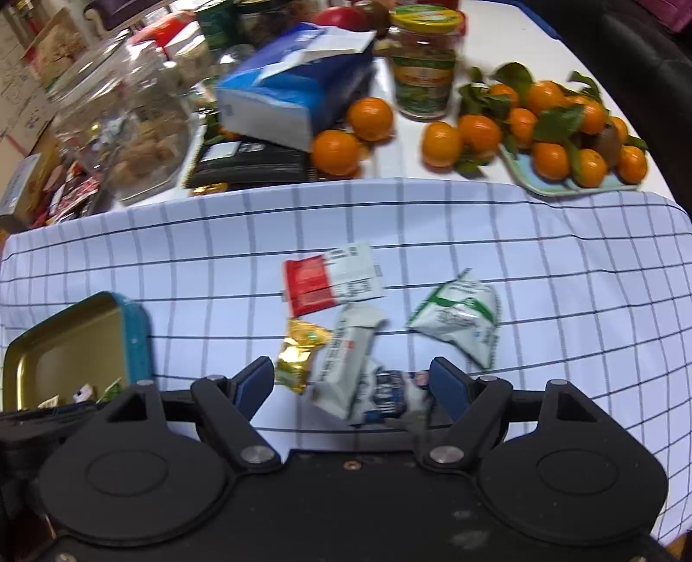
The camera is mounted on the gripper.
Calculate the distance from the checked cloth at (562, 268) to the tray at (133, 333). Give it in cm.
Around 36.9 cm.

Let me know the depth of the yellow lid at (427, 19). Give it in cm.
Around 20.5 cm.

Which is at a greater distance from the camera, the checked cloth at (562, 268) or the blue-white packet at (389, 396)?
The checked cloth.

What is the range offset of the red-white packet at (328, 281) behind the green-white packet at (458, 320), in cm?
Around 4.0 cm.

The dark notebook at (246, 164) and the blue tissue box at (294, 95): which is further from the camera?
The dark notebook.

